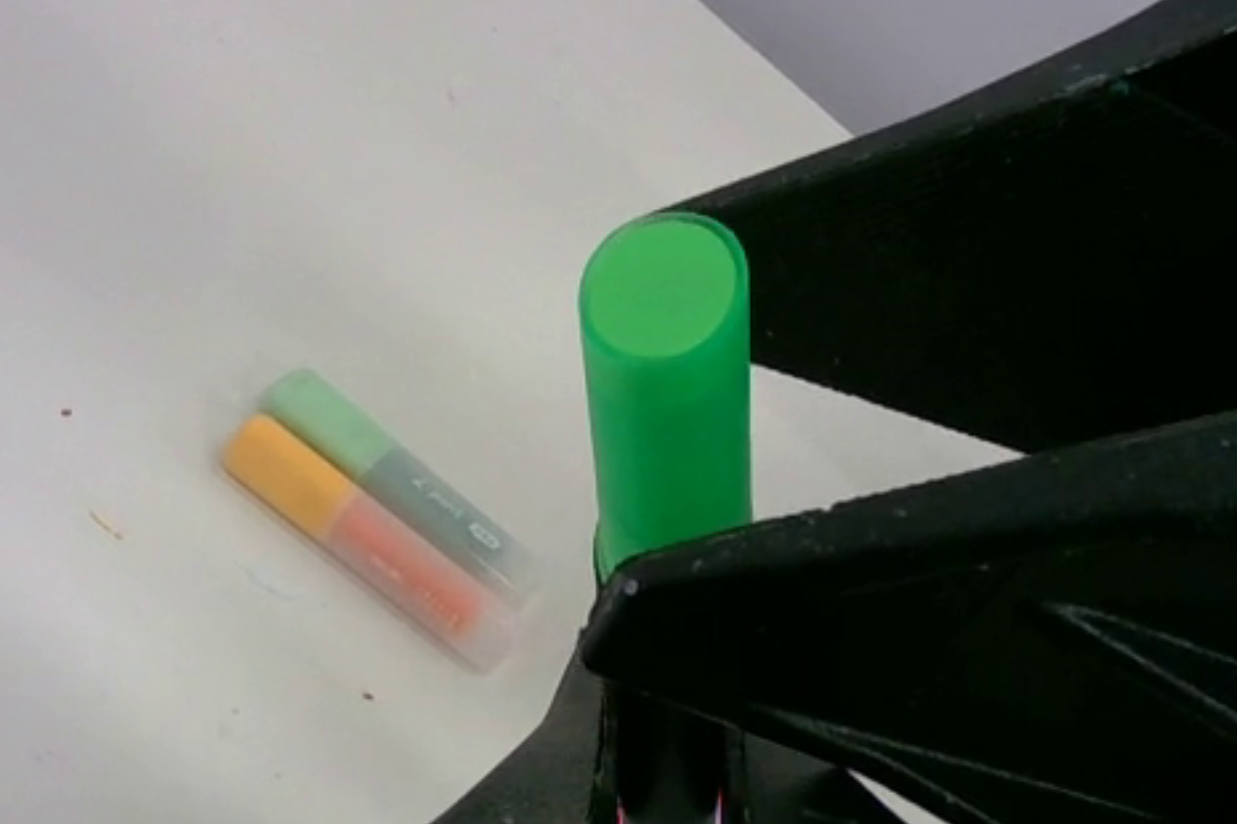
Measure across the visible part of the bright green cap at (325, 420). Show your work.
Actual size ≈ 4.4 cm
Edges: (277, 383), (377, 459)
Apparent size = √((377 − 277)² + (459 − 383)²) = 126 px
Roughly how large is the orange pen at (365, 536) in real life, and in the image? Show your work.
Actual size ≈ 11.7 cm
Edges: (235, 434), (506, 648)
Apparent size = √((506 − 235)² + (648 − 434)²) = 345 px
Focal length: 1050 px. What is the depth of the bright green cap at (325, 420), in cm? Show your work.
Depth = focal length × actual size ÷ apparent size = 1050 × 4.4 ÷ 126 = 36.7 cm
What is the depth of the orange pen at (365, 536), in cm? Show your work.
Depth = focal length × actual size ÷ apparent size = 1050 × 11.7 ÷ 345 = 35.6 cm
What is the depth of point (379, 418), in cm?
40.0
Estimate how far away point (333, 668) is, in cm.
33.5
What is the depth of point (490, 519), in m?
0.389
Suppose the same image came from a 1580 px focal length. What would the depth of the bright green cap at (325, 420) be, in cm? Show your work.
Depth = focal length × actual size ÷ apparent size = 1580 × 4.4 ÷ 126 = 55.2 cm
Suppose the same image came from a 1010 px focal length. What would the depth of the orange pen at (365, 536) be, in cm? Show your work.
Depth = focal length × actual size ÷ apparent size = 1010 × 11.7 ÷ 345 = 34.3 cm
